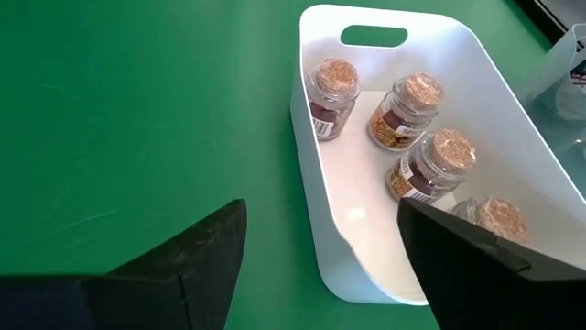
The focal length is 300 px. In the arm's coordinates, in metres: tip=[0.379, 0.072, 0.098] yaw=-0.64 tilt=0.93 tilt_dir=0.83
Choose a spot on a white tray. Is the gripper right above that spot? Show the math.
White tray: at (315, 183)
Where the gripper would land: (285, 275)
Error right in the picture ≈ 0.012 m
Error up in the picture ≈ 0.045 m
Picture right, in the arm's axes = (cos(yaw), sin(yaw)) = (cos(-0.64), sin(-0.64)) = (0.802, -0.597)
Picture up, in the arm's axes = (-sin(yaw), cos(yaw)) = (0.597, 0.802)
Move = error right × picture right + error up × picture up = 0.012 × (0.802, -0.597) + 0.045 × (0.597, 0.802) = (0.036, 0.029) m
Goal = tip + move = (0.379, 0.072) + (0.036, 0.029) = (0.415, 0.101) m
Length of the move = √(0.036² + 0.029²) = 0.046 m
Lined up (within 0.02 m)? 0.046 ≥ 0.02, so no
